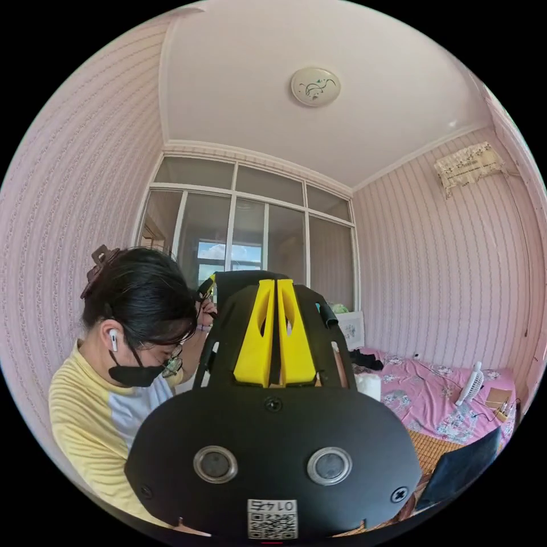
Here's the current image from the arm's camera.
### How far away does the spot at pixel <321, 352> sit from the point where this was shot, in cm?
About 6.6cm

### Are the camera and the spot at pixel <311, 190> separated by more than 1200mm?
Yes

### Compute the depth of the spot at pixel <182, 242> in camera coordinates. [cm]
About 171.8cm

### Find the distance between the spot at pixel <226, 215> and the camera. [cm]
About 189.6cm

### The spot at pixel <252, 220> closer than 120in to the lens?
Yes

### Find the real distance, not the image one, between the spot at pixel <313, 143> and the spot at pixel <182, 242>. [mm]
About 2132mm

